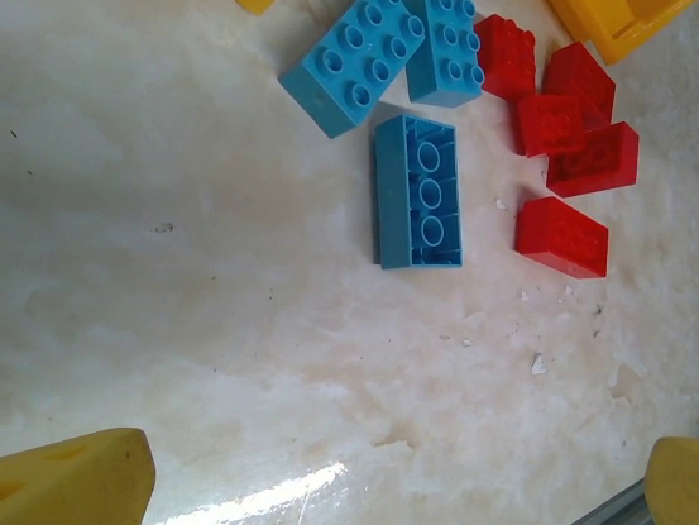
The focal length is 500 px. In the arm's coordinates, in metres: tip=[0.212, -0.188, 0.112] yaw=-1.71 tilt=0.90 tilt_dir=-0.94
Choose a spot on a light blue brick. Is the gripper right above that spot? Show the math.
Light blue brick: pixel (445, 75)
Where the gripper would land: (201, 402)
Gap right in the image: about 0.091 m
Gap up in the image: about 0.141 m
Image right, in the arm's axes = (cos(yaw), sin(yaw)) = (cos(-1.71), sin(-1.71)) = (-0.139, -0.990)
Image up, in the arm's axes = (-sin(yaw), cos(yaw)) = (0.990, -0.139)
Move = gap right * image right + gap up * image up = 0.091 * (-0.139, -0.990) + 0.141 * (0.990, -0.139) = (0.127, -0.110) m
Target = tip + move = (0.212, -0.188) + (0.127, -0.110) = (0.339, -0.298) m
Distance to move = sqrt(0.127^2 + (-0.110)^2) = 0.168 m
Lined up (within 0.02 m)? 0.168 >= 0.02, so no
